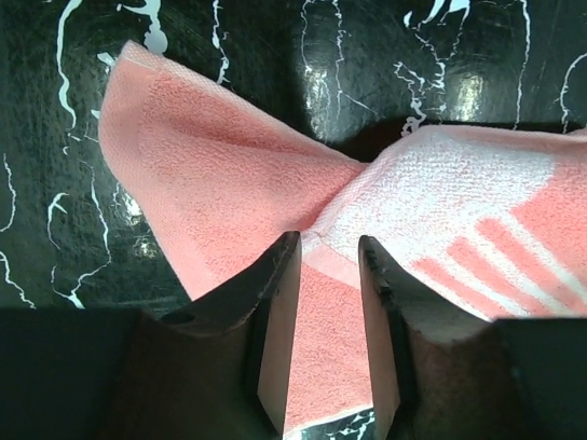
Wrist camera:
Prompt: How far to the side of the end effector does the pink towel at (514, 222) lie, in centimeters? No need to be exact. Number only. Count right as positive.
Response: 8

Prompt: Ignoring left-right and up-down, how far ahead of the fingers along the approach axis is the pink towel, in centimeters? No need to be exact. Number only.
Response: 3

